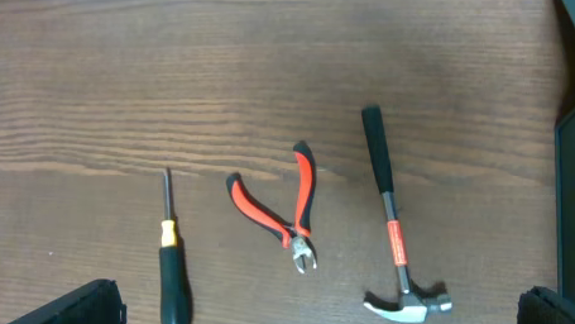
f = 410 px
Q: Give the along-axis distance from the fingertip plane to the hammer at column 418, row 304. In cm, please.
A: 16.1 cm
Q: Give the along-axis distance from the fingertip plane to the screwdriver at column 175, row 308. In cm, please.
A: 17.9 cm
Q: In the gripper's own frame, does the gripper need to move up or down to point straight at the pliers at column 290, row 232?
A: down
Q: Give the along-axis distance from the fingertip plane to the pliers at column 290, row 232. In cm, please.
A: 21.6 cm
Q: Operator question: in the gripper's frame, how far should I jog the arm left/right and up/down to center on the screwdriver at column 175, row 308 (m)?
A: 0.121 m to the left, 0.185 m down
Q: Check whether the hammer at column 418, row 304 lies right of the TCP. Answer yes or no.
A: yes
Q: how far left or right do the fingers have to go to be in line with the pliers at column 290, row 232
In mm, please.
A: 27 mm to the left
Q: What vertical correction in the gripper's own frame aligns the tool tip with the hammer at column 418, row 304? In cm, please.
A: 16.2 cm down
